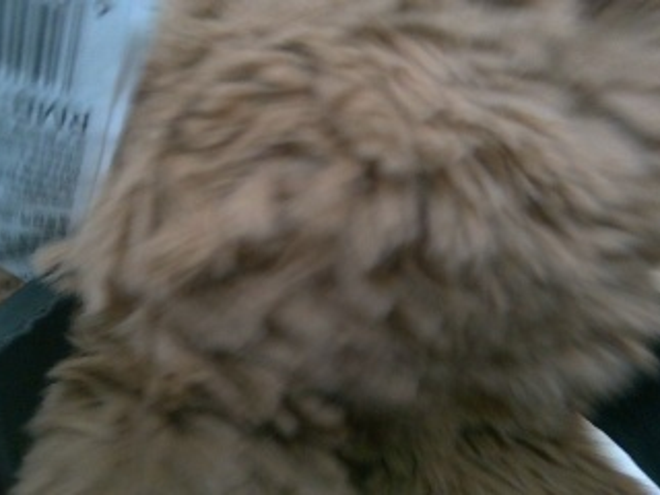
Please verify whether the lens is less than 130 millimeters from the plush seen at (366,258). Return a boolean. True
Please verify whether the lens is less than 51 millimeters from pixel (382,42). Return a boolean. False
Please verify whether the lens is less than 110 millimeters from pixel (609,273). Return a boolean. True
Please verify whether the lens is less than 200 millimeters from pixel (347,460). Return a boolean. True
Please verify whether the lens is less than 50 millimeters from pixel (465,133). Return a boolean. False
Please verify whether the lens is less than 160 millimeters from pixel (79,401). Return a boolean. True
